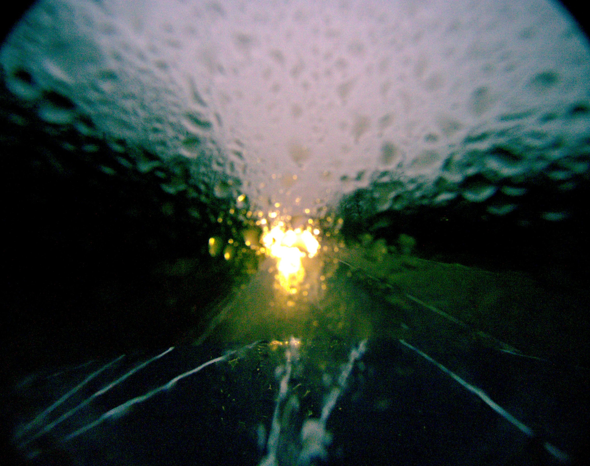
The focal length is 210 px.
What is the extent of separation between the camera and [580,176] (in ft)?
29.1

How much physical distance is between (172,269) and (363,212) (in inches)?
1795

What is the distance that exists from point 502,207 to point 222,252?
1924 cm

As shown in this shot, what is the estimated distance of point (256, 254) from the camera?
16421mm

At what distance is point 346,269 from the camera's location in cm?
902

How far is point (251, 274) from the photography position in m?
8.82

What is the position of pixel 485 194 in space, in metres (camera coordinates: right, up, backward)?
(12.01, 2.58, -13.12)

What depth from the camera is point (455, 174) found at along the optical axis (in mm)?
24776

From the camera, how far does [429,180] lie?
31815 mm

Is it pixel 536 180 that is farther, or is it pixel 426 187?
pixel 426 187

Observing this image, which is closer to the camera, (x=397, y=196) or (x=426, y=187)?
(x=426, y=187)

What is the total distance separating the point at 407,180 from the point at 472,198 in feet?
89.4

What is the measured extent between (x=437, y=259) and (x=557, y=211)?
592 cm

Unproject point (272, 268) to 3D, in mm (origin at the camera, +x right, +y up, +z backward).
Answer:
(-1137, -1599, -9864)

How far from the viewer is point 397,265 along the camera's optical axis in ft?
31.4

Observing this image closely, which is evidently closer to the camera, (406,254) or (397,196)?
(406,254)

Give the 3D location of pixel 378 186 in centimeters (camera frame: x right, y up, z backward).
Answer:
(1649, 986, -4144)

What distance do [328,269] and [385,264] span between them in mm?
2960

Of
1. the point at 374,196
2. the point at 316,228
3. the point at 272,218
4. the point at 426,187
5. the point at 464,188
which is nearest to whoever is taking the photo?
the point at 272,218

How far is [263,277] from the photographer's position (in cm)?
807

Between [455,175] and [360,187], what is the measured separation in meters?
27.3

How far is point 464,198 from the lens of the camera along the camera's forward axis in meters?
14.7

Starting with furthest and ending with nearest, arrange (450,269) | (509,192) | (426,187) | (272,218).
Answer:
1. (426,187)
2. (509,192)
3. (450,269)
4. (272,218)
